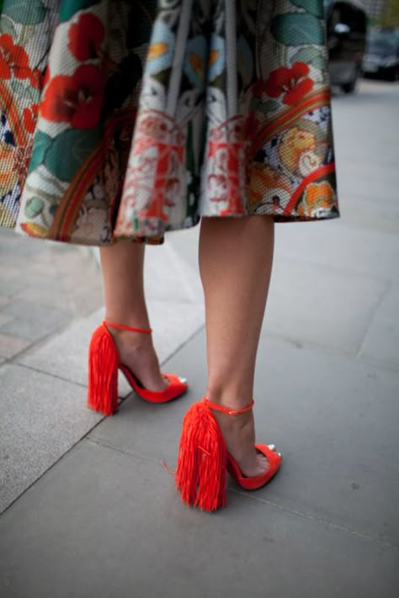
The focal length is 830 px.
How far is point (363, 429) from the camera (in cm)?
137.6
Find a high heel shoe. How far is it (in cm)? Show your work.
Location: (213, 459)
Endpoints: (197, 403), (226, 504)
Size in the image = √((226 − 197)² + (504 − 403)²) = 105 px
Physical size ≈ 15.0 cm
Depth = focal length × physical size ÷ size in the image = 830 × 15.0 ÷ 105 = 118.6 cm
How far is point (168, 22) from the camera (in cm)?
94.5
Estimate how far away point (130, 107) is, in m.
1.064
